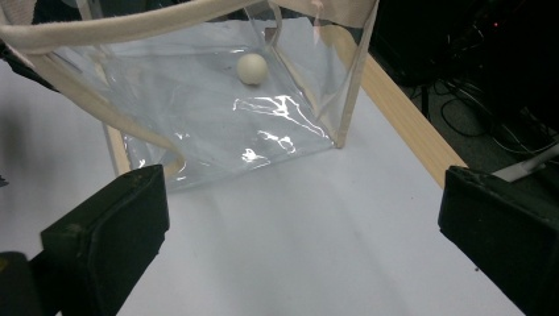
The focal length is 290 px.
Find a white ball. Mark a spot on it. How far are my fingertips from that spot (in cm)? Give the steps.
Where the fingertips would meet: at (301, 174), depth ≈ 11.2 cm
White ball: at (251, 63), depth ≈ 36.8 cm
Forward = object depth − fingertip depth = 36.8 − 11.2 = 25.6 cm
Right of the fingertips ≈ -4.5 cm
Down from the fingertips ≈ -12.7 cm
Total distance = √(forward² + right² + down²) = √(25.6² + (-4.5)² + (-12.7)²) = 28.9 cm
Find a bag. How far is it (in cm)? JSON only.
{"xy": [220, 78], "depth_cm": 38.3}
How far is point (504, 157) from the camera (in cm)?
134.6
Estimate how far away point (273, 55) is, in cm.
43.3
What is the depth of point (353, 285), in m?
0.264
